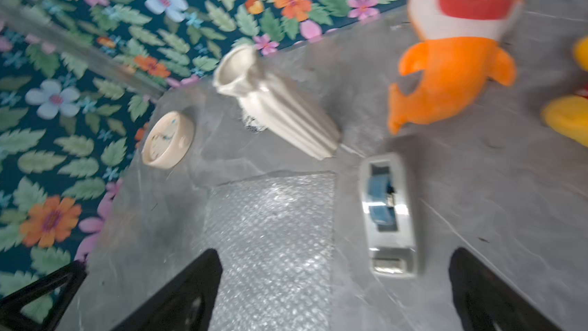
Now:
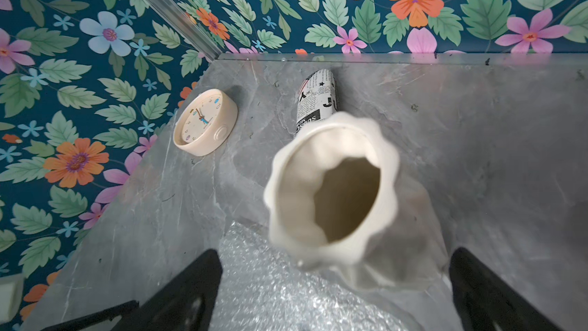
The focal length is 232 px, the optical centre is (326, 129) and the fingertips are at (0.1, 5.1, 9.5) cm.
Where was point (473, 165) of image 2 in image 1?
[346, 85]
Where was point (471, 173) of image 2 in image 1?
[346, 89]
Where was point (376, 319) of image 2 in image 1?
[310, 180]
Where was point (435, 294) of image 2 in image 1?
[339, 154]
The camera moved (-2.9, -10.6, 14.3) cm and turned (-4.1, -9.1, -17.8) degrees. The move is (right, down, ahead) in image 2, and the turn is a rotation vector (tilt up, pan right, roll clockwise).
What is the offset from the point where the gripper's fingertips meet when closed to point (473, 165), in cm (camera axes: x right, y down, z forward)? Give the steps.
In image 1: (346, 85)
Lens distortion: small, but non-square pixels can throw off triangulation
Estimated depth ~ 23.1 cm
Right of the camera ~ 14.5 cm
Down from the camera ~ 3.4 cm
From the fingertips = (right, down, depth) - fingertips = (14.5, 3.4, 23.1) - (0.1, 5.1, 9.5) = (14.4, -1.7, 13.6) cm
Between the fingers? no
